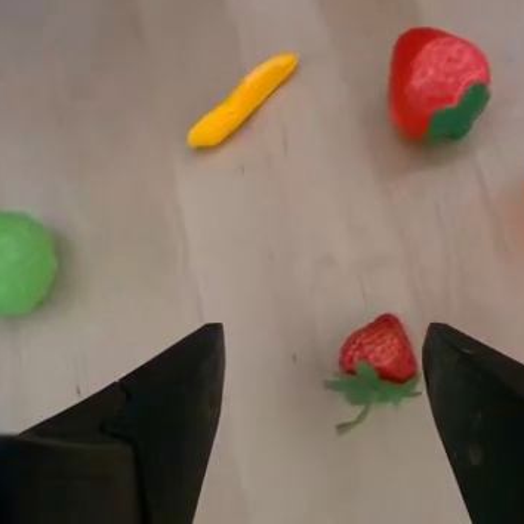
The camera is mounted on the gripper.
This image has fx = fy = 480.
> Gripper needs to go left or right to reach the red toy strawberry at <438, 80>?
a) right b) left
a
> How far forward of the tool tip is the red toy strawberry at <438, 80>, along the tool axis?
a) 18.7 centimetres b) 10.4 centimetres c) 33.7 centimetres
b
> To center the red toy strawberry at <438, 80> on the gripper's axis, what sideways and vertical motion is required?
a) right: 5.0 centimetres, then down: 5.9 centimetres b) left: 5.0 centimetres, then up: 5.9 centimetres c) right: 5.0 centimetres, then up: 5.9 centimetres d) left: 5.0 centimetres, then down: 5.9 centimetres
c
